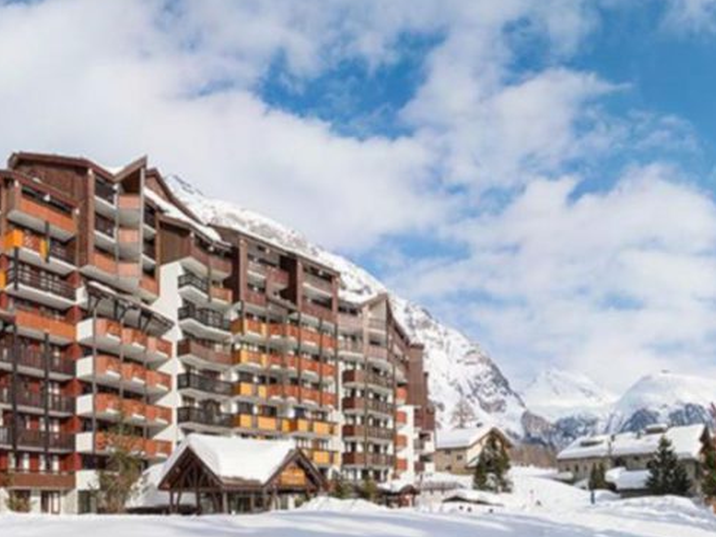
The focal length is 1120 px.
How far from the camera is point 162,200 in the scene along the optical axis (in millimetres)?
77620

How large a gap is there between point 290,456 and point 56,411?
524 inches

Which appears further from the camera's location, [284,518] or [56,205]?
[56,205]

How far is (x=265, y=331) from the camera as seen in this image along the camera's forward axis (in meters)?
79.0

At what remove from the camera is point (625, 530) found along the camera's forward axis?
39.4 meters

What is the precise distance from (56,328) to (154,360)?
10.4 meters

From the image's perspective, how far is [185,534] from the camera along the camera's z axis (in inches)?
815

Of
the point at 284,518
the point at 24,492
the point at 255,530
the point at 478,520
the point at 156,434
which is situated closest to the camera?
the point at 255,530

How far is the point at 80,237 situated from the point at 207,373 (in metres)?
16.9

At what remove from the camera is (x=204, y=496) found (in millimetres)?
61542

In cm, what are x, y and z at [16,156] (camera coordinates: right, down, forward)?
(-1938, -636, 6313)

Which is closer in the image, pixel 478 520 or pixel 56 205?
pixel 478 520

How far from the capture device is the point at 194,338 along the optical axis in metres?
74.6

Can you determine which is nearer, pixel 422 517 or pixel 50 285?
pixel 422 517

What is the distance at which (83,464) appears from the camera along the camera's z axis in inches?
2430

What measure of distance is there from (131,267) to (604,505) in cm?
3549

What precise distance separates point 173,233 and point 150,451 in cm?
1448

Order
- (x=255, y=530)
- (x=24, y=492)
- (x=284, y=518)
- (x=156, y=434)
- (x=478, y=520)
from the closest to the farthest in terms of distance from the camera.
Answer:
(x=255, y=530) → (x=284, y=518) → (x=478, y=520) → (x=24, y=492) → (x=156, y=434)

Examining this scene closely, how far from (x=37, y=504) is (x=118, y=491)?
204 inches

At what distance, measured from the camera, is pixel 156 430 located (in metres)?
69.5

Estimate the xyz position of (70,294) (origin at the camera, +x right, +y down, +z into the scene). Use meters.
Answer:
(-15.98, 1.46, 61.86)

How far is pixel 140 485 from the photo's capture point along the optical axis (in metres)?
59.1

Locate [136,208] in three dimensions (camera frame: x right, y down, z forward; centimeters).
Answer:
(-1330, -358, 6675)
